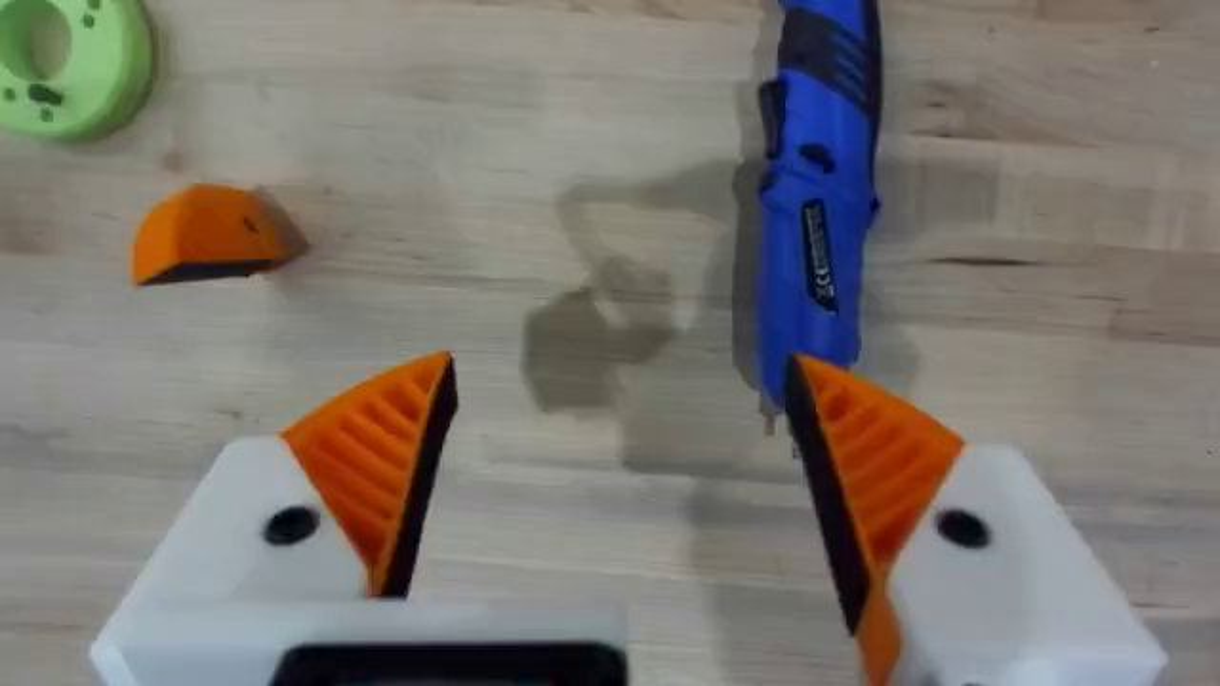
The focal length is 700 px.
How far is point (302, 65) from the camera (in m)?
0.34
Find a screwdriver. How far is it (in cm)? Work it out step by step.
Position in the image: (816, 191)
Endpoints: (755, 205), (877, 209)
Apparent span = sqrt((877 - 755)^2 + (209 - 205)^2) = 122 px
Real span: about 5.5 cm
Depth = focal length * real span / apparent span = 700 * 5.5 / 122 = 31.6 cm
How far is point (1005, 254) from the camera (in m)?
0.35
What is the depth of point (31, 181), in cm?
35.1
